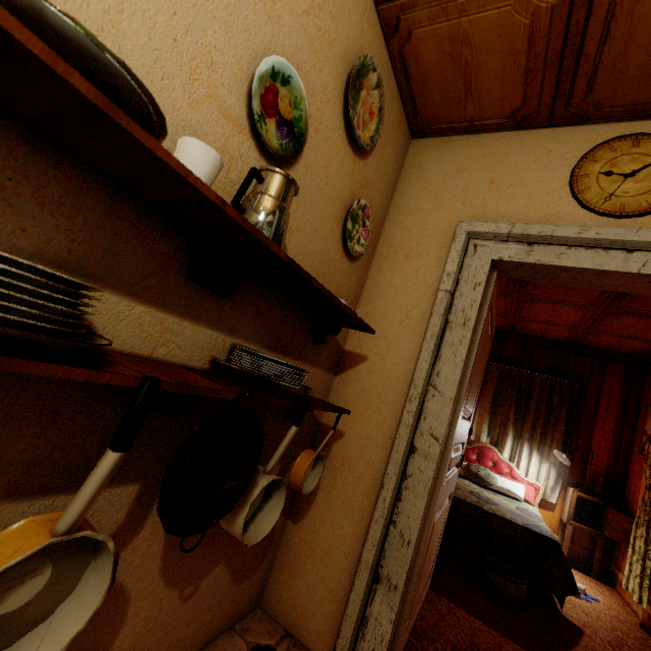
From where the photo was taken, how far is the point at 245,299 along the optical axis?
1188mm

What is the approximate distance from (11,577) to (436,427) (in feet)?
4.95

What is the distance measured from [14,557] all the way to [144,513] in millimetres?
504

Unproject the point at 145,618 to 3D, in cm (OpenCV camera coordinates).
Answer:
(-61, 100, 111)

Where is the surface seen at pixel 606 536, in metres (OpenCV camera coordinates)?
(3.43, 2.57, 3.97)

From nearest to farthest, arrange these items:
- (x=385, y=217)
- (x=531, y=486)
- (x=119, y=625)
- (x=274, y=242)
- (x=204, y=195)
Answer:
(x=204, y=195) < (x=274, y=242) < (x=119, y=625) < (x=385, y=217) < (x=531, y=486)

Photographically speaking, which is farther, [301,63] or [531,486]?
[531,486]

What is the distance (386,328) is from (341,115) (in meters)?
1.07

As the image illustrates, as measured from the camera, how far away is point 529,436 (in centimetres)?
482

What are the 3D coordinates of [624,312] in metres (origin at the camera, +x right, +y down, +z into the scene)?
(3.22, -0.14, 3.51)

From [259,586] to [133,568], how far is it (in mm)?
948

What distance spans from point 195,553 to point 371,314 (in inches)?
54.9

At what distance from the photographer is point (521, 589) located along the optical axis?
2666 mm

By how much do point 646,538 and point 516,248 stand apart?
11.4 ft

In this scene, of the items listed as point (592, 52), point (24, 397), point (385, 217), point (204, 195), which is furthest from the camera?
point (385, 217)

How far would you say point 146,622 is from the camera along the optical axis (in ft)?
3.65

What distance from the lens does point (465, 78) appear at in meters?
1.67

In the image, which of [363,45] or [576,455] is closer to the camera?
[363,45]

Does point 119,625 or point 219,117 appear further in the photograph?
point 119,625

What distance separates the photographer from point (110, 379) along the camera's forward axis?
565 millimetres

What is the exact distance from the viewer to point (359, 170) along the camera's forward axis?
5.50ft

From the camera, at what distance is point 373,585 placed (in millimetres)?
1528

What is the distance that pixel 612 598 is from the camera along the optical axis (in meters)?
3.52
